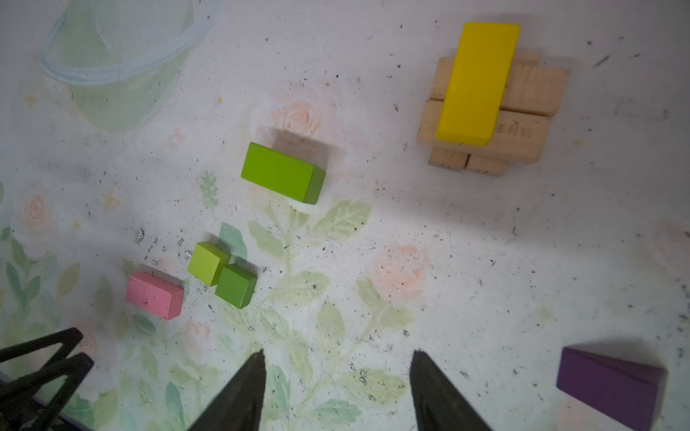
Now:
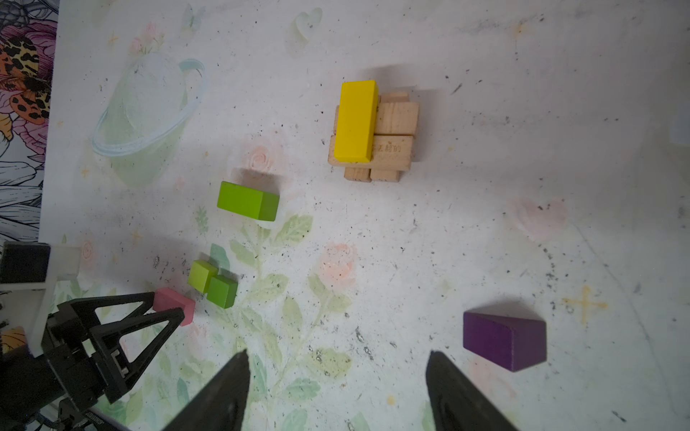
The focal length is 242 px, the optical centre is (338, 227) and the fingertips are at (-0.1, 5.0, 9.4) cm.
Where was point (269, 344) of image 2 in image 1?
[296, 355]
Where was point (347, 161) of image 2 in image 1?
[450, 139]
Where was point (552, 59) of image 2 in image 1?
out of view
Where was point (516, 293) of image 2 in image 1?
[636, 333]
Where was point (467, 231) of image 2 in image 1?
[584, 251]
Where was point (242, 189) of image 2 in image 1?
[282, 158]
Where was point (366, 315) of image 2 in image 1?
[432, 337]
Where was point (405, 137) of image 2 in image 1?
[540, 118]
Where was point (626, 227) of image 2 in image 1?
out of view
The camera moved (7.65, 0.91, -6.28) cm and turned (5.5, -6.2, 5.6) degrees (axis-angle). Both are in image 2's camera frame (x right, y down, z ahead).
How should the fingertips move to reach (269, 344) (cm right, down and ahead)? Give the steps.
Same point in image 1: (296, 355)
Lens distortion: small
Without the rotation = (296, 355) rotated by (-5.5, 6.2, -5.6) degrees = (335, 387)
Parallax in x = 335 - 269 = 66 px
Pixels from centre = 335 - 338 = -3 px
Depth = (focal length × move right - pixels from centre × move ahead) / parallax = (242 × 7.65 - (-3) × (-6.28)) / 66 = (1851.3 - 18.84) / 66 = 1832.46 / 66 = 27.8 cm
Right of the camera ≈ -7.9 cm
Down from the camera ≈ 12.5 cm
Offset = (right, down, depth) - fingertips = (-7.9, 12.5, 27.8) - (-0.1, 5.0, 9.4) = (-7.8, 7.5, 18.4) cm
Between the fingers? no
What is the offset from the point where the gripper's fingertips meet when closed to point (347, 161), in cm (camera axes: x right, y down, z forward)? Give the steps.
Same point in image 1: (450, 139)
Lens distortion: small
Without the rotation = (450, 139) rotated by (-5.5, 6.2, -5.6) degrees = (471, 149)
Parallax in x = 471 - 347 = 124 px
Pixels from centre = 471 - 338 = 133 px
Depth = (focal length × move right - pixels from centre × move ahead) / parallax = (242 × 7.65 - 133 × (-6.28)) / 124 = (1851.3 - (-835.24)) / 124 = 2686.54 / 124 = 21.7 cm
Right of the camera ≈ 0.8 cm
Down from the camera ≈ -5.5 cm
Offset = (right, down, depth) - fingertips = (0.8, -5.5, 21.7) - (-0.1, 5.0, 9.4) = (0.9, -10.5, 12.3) cm
Between the fingers? no
